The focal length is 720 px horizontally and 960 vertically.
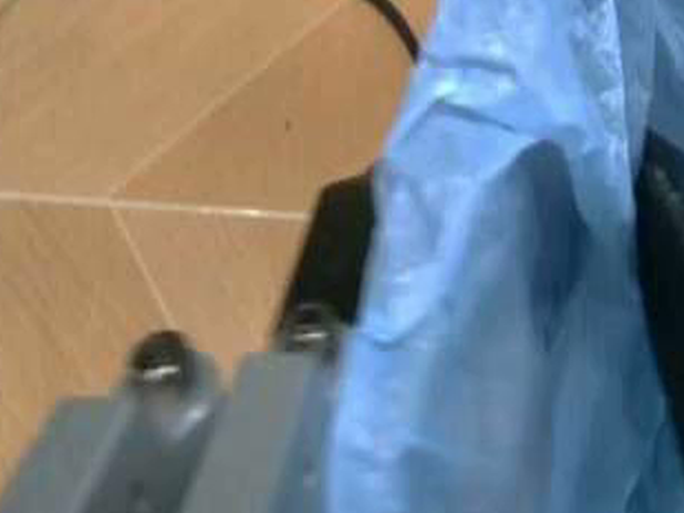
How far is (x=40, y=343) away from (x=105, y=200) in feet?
0.197

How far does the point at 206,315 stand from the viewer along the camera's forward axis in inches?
14.17

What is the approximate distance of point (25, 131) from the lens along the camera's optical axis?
1.368ft

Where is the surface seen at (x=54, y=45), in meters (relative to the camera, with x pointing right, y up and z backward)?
(-0.158, 0.091, -0.436)

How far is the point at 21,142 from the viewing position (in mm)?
414

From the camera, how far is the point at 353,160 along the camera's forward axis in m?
0.376

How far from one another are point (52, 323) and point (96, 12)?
0.480 ft

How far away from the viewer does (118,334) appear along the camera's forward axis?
36.5 cm

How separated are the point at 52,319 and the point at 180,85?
111 millimetres

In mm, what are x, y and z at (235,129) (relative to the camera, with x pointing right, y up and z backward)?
(-53, 51, -395)

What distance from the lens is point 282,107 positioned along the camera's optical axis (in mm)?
396

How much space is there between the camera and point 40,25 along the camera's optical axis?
0.443 metres

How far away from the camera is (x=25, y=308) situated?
0.378 meters

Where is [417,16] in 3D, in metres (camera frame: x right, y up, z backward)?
(0.044, 0.103, -0.403)

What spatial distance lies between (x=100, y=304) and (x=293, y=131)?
11.1 centimetres

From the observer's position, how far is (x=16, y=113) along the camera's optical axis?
42.2cm
